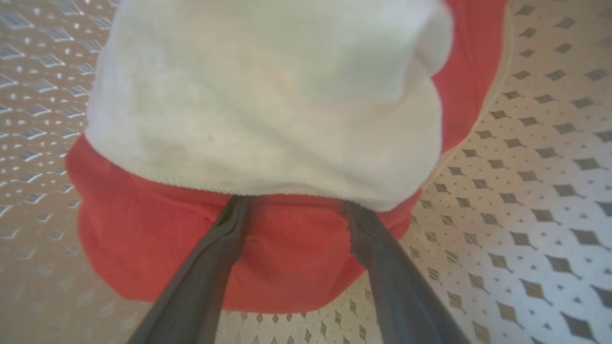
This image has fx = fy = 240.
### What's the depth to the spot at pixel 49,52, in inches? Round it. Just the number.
3

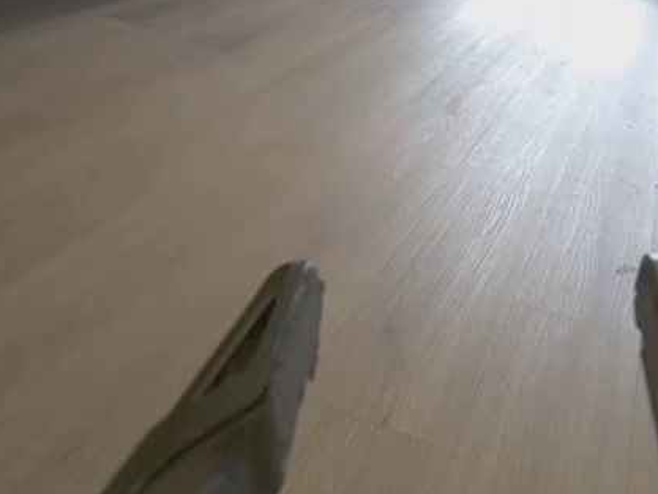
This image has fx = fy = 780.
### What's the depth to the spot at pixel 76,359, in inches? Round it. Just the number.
35

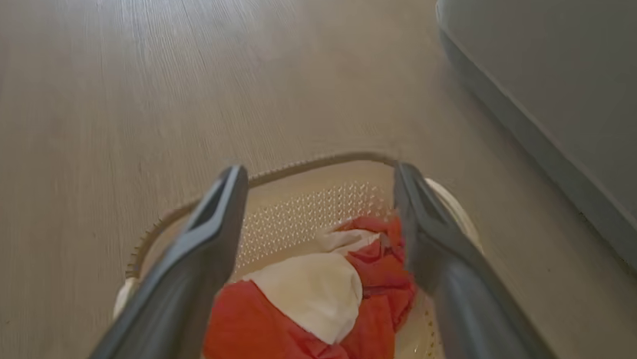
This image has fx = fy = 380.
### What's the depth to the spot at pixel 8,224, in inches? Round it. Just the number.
21

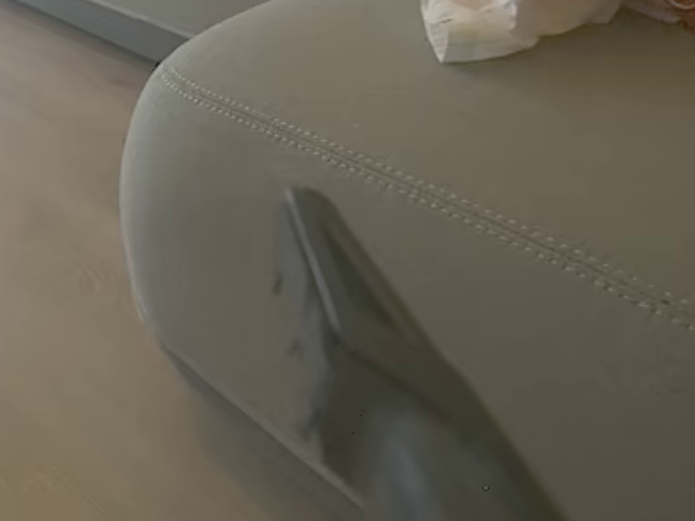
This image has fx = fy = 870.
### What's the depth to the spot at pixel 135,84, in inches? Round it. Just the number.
52

